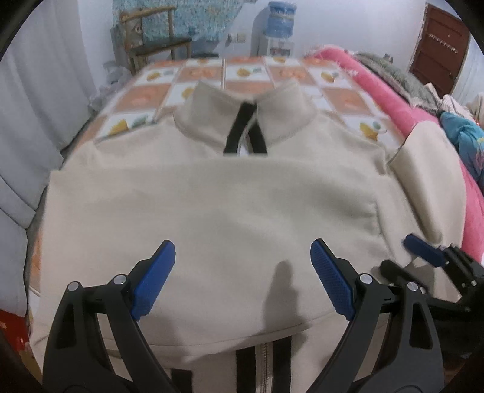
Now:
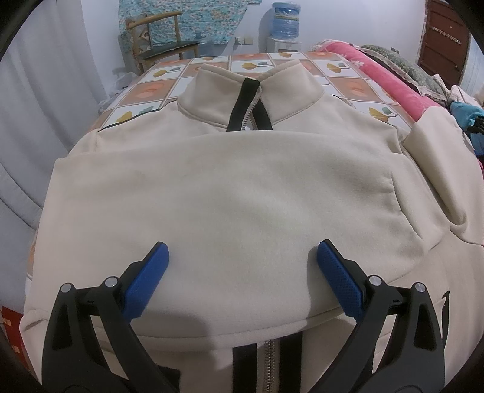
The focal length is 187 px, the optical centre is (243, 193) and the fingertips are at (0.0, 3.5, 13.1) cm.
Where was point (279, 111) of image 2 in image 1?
[274, 132]
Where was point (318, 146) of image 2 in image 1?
[310, 173]
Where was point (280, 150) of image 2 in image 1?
[275, 176]
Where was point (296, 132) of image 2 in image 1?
[290, 158]
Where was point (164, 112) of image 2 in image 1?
[161, 127]
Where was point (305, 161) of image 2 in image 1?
[298, 187]
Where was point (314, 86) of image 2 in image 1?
[309, 106]
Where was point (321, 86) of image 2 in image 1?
[316, 106]
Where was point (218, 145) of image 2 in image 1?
[217, 169]
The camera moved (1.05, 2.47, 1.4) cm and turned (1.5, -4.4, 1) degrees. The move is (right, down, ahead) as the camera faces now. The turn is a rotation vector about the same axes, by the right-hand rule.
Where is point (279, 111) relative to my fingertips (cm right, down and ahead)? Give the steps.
Same point in image 1: (274, 132)
Lens distortion: too large to triangulate
Depth ≈ 18.0 cm
Right of the camera ≈ 3.8 cm
Down from the camera ≈ -8.6 cm
From the fingertips = (right, down, depth) - fingertips = (3.8, -8.6, 18.0) - (0.0, 3.5, 13.1) = (3.8, -12.1, 4.9) cm
Between the fingers? no
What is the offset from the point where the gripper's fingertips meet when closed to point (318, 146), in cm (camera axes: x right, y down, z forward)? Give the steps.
Same point in image 1: (310, 173)
Lens distortion: too large to triangulate
Depth ≈ 14.7 cm
Right of the camera ≈ 6.4 cm
Down from the camera ≈ -4.0 cm
From the fingertips = (right, down, depth) - fingertips = (6.4, -4.0, 14.7) - (0.0, 3.5, 13.1) = (6.4, -7.5, 1.6) cm
Between the fingers? no
